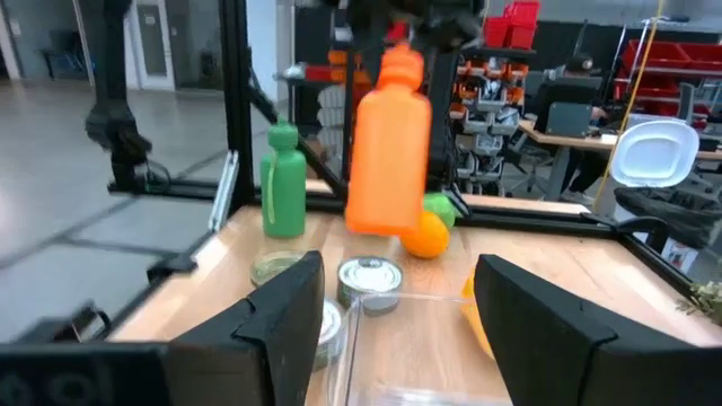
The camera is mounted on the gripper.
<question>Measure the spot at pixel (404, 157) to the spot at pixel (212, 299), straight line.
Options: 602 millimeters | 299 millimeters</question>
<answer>299 millimeters</answer>
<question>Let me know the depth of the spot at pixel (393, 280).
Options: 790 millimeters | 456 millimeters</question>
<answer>456 millimeters</answer>
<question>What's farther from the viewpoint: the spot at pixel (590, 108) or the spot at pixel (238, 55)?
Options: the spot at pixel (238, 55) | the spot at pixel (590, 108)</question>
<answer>the spot at pixel (590, 108)</answer>
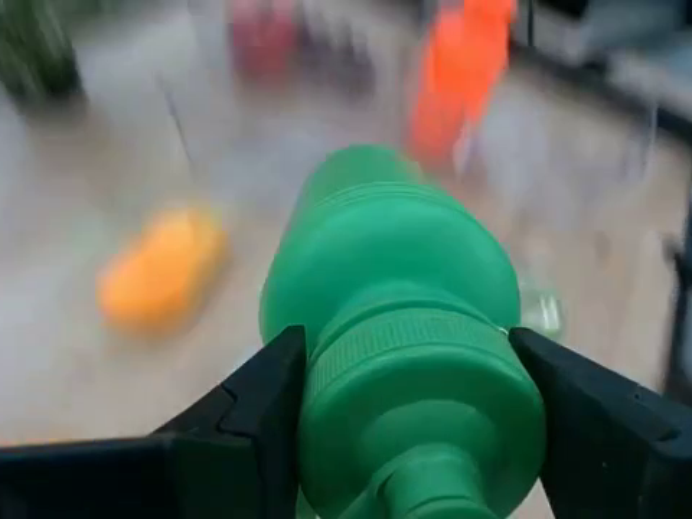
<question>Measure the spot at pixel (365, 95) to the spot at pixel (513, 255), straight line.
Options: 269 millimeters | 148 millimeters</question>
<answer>269 millimeters</answer>
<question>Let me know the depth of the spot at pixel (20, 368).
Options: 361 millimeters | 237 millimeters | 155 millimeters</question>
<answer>361 millimeters</answer>
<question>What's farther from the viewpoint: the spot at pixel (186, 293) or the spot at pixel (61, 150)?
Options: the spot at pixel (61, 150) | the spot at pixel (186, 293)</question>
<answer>the spot at pixel (61, 150)</answer>
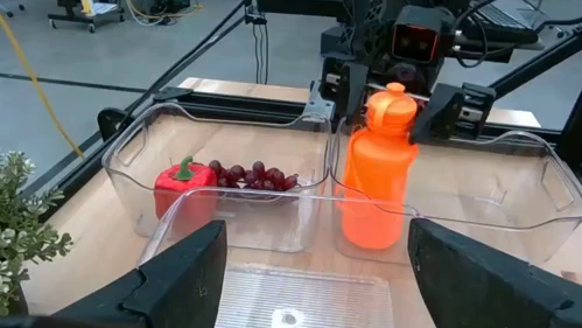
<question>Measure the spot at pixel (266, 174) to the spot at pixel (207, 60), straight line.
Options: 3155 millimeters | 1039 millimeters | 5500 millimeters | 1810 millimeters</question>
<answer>3155 millimeters</answer>
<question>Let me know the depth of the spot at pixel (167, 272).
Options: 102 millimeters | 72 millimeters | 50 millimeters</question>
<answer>72 millimeters</answer>
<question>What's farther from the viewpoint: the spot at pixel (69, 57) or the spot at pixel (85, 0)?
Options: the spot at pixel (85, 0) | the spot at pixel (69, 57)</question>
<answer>the spot at pixel (85, 0)</answer>
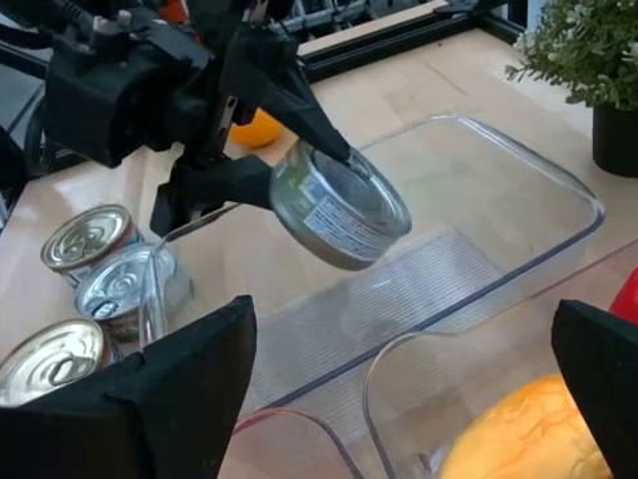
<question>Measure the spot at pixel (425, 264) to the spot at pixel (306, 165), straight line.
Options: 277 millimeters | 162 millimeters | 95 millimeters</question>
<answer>162 millimeters</answer>
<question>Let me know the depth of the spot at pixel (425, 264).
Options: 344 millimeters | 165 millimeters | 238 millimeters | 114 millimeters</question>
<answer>344 millimeters</answer>
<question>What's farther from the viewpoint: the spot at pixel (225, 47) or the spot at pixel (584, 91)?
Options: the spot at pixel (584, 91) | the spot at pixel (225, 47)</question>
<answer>the spot at pixel (584, 91)</answer>
